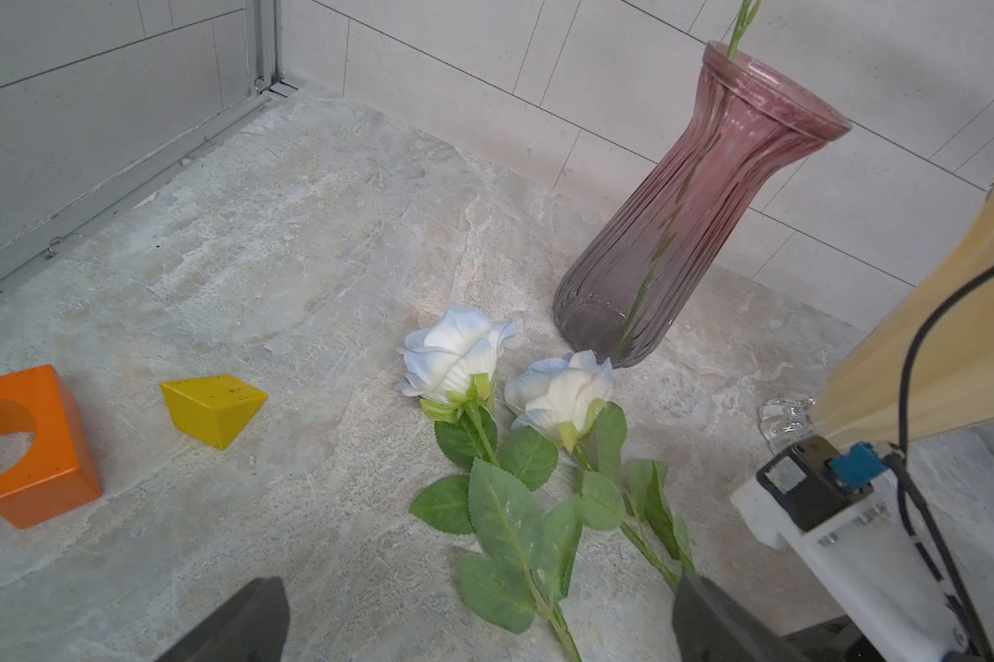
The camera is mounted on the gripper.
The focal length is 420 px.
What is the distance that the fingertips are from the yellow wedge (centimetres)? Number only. 17.5
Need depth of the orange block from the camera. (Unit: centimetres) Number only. 18.1
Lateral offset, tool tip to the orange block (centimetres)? left: 19.4
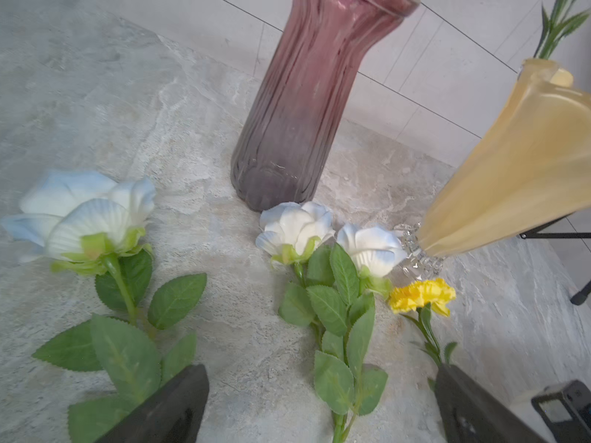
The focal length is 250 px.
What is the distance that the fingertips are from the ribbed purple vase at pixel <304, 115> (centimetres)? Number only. 18.5
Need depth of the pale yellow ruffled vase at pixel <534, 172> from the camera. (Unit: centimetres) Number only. 20.6
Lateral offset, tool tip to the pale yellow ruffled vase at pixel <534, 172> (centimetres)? right: 17.5
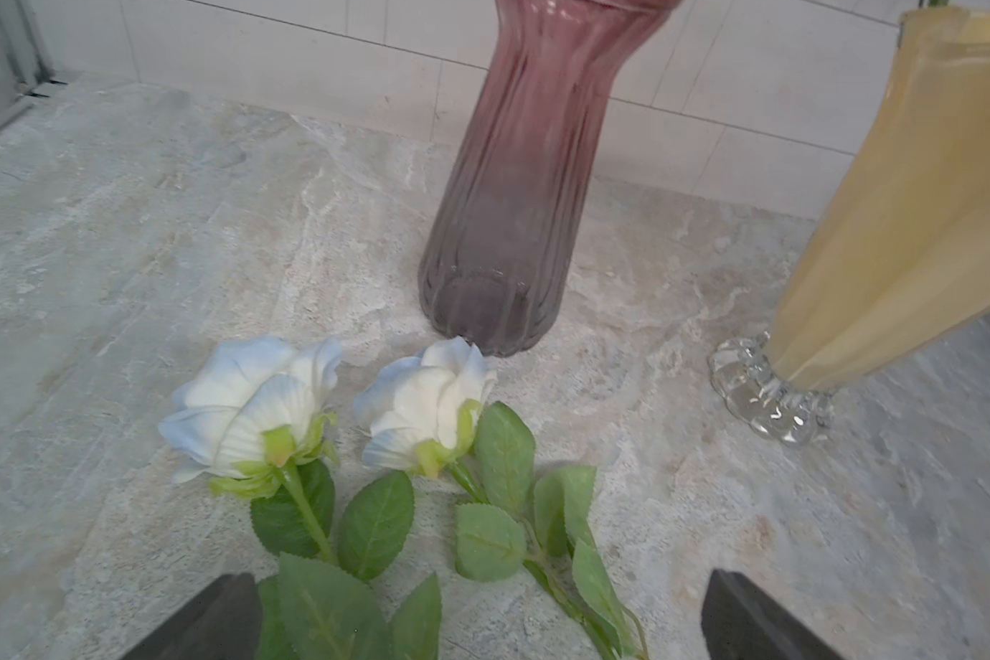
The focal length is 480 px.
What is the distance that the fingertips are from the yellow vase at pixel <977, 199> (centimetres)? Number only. 26.8
